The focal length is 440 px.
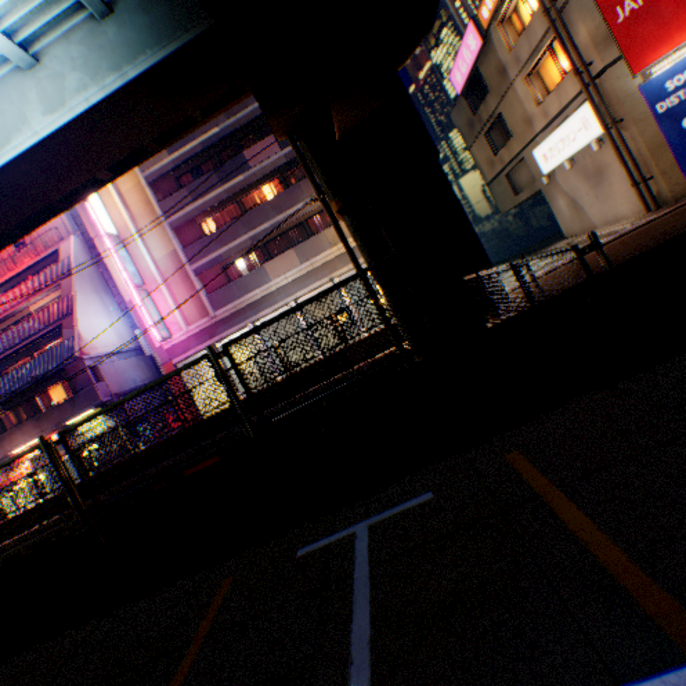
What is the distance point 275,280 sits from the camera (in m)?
25.8

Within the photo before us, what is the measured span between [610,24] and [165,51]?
17017 millimetres

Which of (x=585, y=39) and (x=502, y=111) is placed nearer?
(x=585, y=39)

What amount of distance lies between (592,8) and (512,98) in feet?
24.7

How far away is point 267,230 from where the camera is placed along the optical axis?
83.9 feet

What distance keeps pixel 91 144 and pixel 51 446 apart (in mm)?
7048

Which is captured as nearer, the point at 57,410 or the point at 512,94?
the point at 512,94

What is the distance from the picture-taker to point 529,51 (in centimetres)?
2124

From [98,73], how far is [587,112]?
19173 millimetres

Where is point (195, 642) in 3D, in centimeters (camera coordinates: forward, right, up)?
(356, -122, -244)

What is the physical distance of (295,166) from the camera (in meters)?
26.6

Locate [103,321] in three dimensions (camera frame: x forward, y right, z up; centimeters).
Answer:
(3001, -1711, 154)

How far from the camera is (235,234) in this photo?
2568 centimetres

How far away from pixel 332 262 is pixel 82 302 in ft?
57.4

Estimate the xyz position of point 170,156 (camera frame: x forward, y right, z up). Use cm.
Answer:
(2545, -1036, 1111)

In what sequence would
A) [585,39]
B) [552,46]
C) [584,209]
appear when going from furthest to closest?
[584,209] → [552,46] → [585,39]

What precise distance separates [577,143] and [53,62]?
2106 cm

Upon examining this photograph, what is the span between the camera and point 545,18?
60.8 ft

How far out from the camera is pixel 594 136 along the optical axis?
19725 millimetres

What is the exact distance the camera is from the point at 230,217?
27.2m

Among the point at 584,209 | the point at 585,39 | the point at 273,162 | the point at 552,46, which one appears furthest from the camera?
the point at 273,162

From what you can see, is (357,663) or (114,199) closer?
(357,663)

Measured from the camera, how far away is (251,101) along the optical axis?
2499 centimetres
